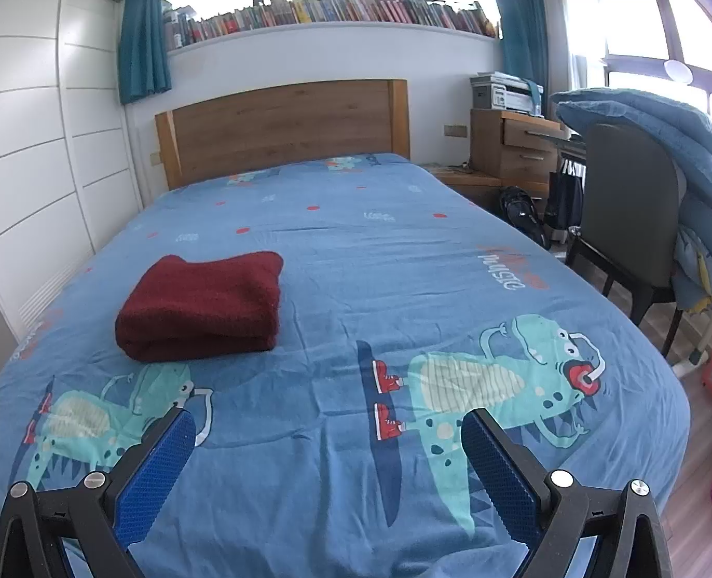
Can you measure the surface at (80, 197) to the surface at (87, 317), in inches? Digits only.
45.6

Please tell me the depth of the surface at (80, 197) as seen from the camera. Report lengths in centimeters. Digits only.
114.6

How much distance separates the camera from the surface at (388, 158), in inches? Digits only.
68.8

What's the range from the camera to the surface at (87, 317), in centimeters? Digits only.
52.3

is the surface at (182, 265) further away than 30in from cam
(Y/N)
N

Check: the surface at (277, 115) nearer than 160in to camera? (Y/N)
Y

